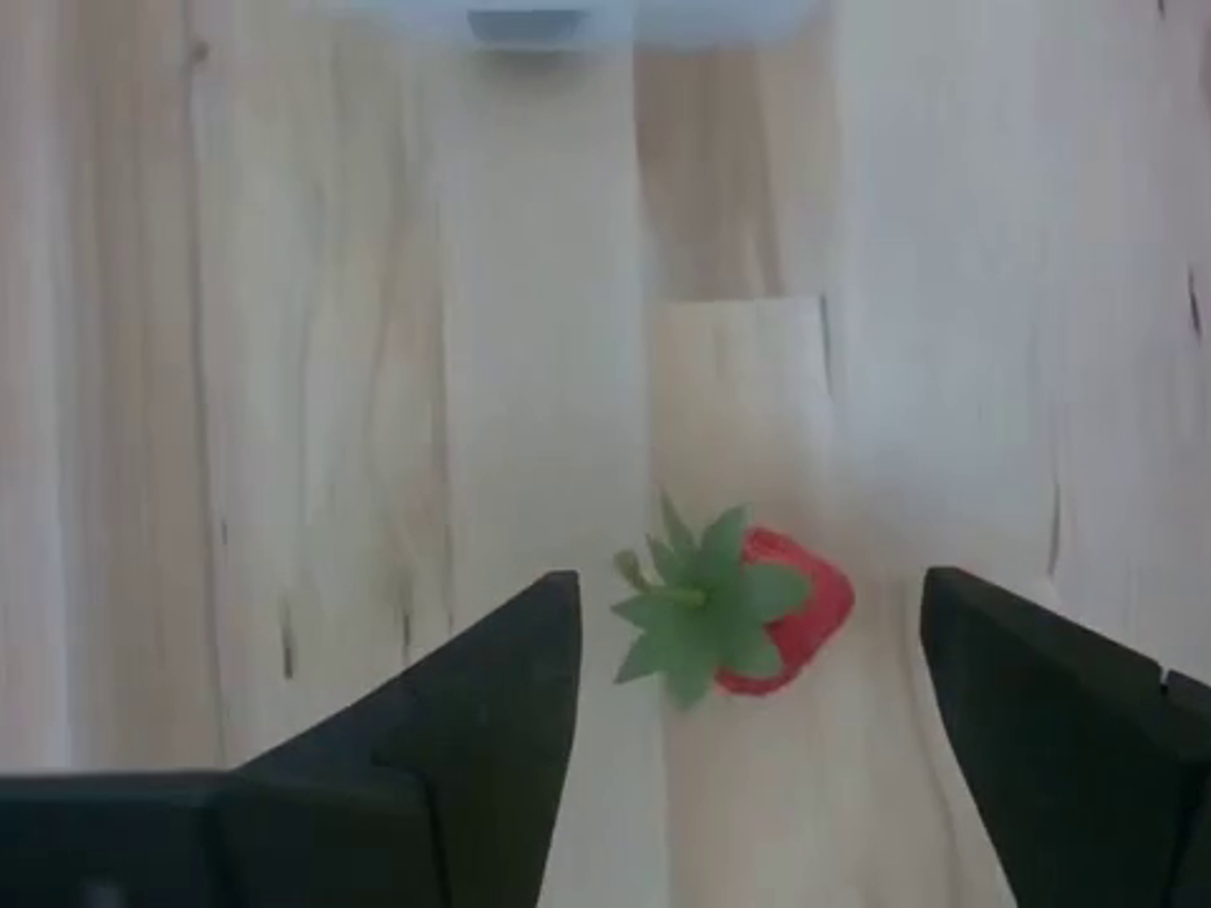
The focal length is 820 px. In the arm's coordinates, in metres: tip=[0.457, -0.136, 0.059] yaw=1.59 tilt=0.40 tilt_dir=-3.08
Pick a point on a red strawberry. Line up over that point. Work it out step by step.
Red strawberry: pixel (735, 609)
Going straight down, the gripper lands at: (733, 560)
Offset right in the image ≈ 0.001 m
Offset up in the image ≈ -0.009 m
Image right, in the arm's axes = (cos(yaw), sin(yaw)) = (cos(1.59), sin(1.59)) = (-0.019, 1.000)
Image up, in the arm's axes = (-sin(yaw), cos(yaw)) = (-1.000, -0.019)
Move = offset right × image right + offset up × image up = 0.001 × (-0.019, 1.000) + (-0.009) × (-1.000, -0.019) = (0.009, 0.001) m
New position = tip + move = (0.457, -0.136) + (0.009, 0.001) = (0.466, -0.135) m
Distance to move = √(0.009² + 0.001²) = 0.009 m
Lined up to begin with (within 0.02 m)? 0.009 < 0.02, so yes
